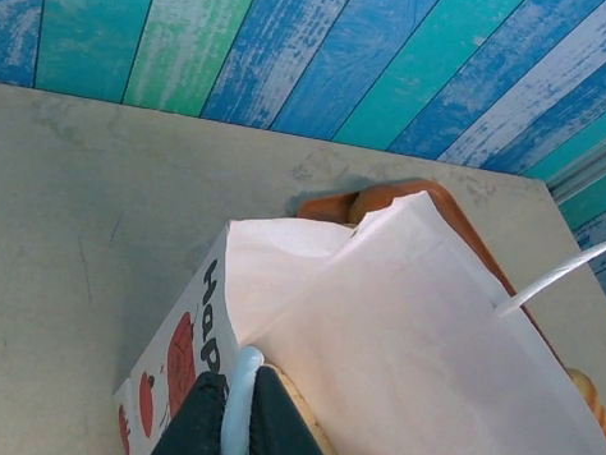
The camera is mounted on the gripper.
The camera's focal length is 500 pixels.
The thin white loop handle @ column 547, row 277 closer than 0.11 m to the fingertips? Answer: no
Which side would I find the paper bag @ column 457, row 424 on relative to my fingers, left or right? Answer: right
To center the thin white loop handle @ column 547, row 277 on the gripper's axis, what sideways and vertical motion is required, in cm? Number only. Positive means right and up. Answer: (12.9, -4.1)
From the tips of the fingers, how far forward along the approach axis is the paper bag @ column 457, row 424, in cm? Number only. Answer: 10.4
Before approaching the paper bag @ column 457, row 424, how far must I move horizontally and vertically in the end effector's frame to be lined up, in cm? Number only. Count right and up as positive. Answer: (11.0, -12.9)
